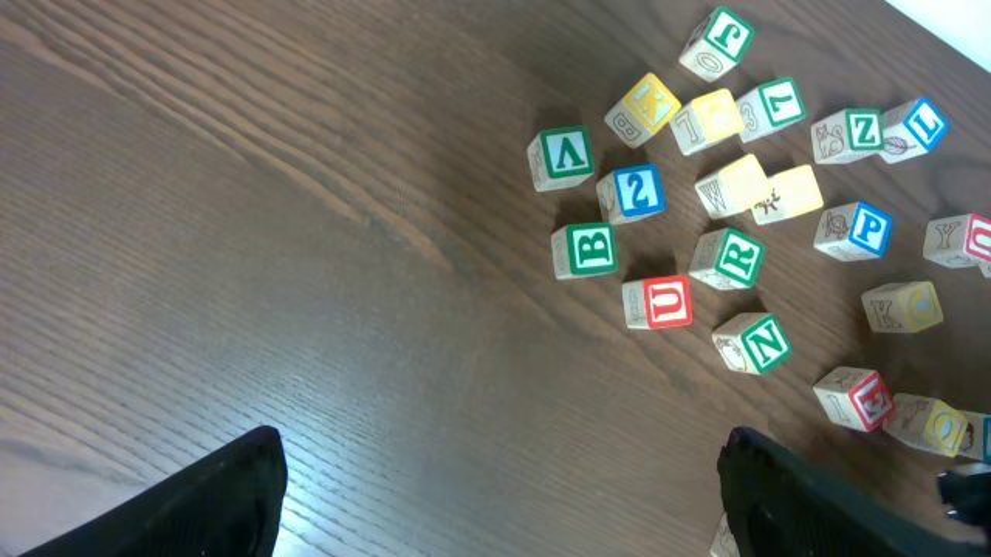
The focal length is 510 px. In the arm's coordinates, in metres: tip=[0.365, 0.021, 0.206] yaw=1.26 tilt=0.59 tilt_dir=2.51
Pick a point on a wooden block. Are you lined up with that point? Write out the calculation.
Wooden block: at (582, 242)
Going straight down, the gripper lands at: (422, 370)
Gap right in the image ≈ 0.090 m
Gap up in the image ≈ 0.077 m
Image right, in the arm's axes = (cos(yaw), sin(yaw)) = (cos(1.26), sin(1.26)) = (0.306, 0.952)
Image up, in the arm's axes = (-sin(yaw), cos(yaw)) = (-0.952, 0.306)
Move = gap right × image right + gap up × image up = 0.090 × (0.306, 0.952) + 0.077 × (-0.952, 0.306) = (-0.046, 0.109) m
Goal = tip + move = (0.365, 0.021) + (-0.046, 0.109) = (0.319, 0.130) m
Distance to move = √((-0.046)² + 0.109²) = 0.118 m
Lined up (within 0.02 m)? 0.118 ≥ 0.02, so no
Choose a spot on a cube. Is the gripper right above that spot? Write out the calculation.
Cube: at (917, 124)
Going straight down, the gripper lands at: (422, 370)
Gap right in the image ≈ 0.337 m
Gap up in the image ≈ 0.173 m
Image right, in the arm's axes = (cos(yaw), sin(yaw)) = (cos(1.26), sin(1.26)) = (0.306, 0.952)
Image up, in the arm's axes = (-sin(yaw), cos(yaw)) = (-0.952, 0.306)
Move = gap right × image right + gap up × image up = 0.337 × (0.306, 0.952) + 0.173 × (-0.952, 0.306) = (-0.062, 0.374) m
Goal = tip + move = (0.365, 0.021) + (-0.062, 0.374) = (0.303, 0.395) m
Distance to move = √((-0.062)² + 0.374²) = 0.379 m
Lined up (within 0.02 m)? 0.379 ≥ 0.02, so no
